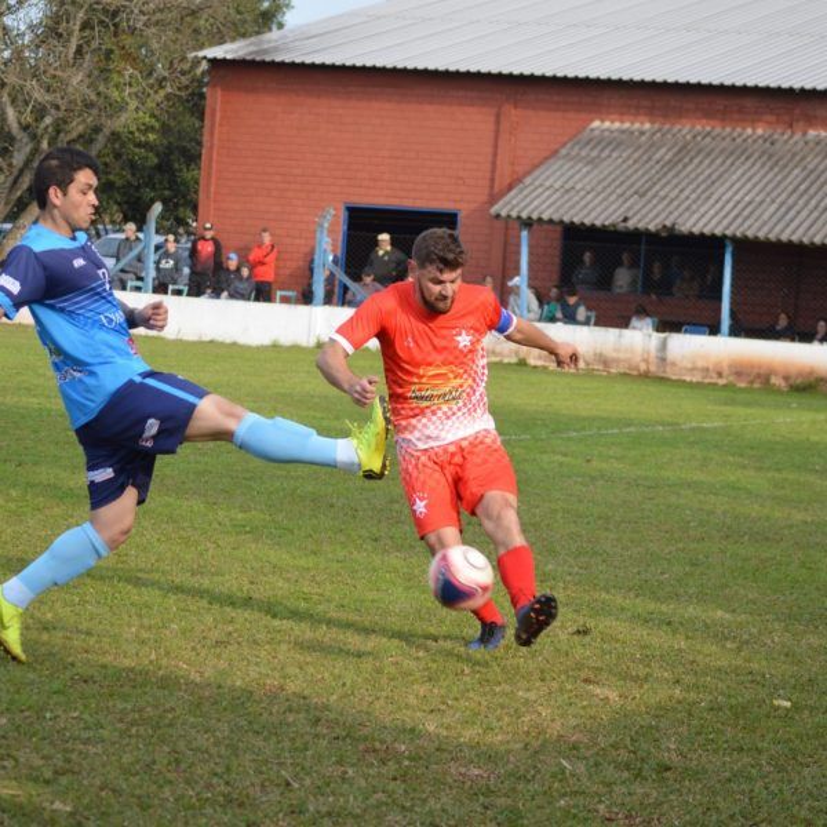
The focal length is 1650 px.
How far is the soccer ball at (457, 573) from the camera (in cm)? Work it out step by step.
Edges: (461, 544), (461, 610)
True size ≈ 25.0 cm
Apparent size = 610 - 544 = 66 px
Depth = focal length · true size / apparent size = 1650 · 25.0 / 66 = 625.0 cm
